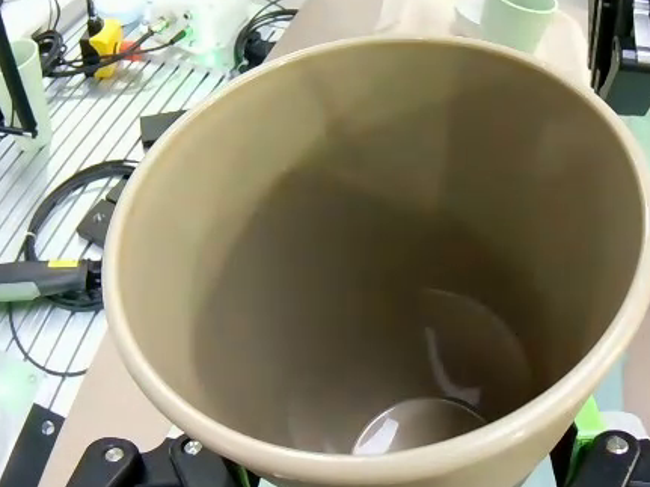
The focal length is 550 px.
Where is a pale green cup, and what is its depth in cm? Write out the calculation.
Position in the image: (518, 21)
Edges: (486, 3), (550, 23)
Span in the image = sqrt((550 - 486)^2 + (23 - 3)^2) = 67 px
Real span: about 7.8 cm
Distance from the camera = focal length * real span / span in the image = 550 * 7.8 / 67 = 64.0 cm
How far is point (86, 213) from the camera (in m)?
0.653
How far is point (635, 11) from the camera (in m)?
0.237
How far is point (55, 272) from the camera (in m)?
0.541
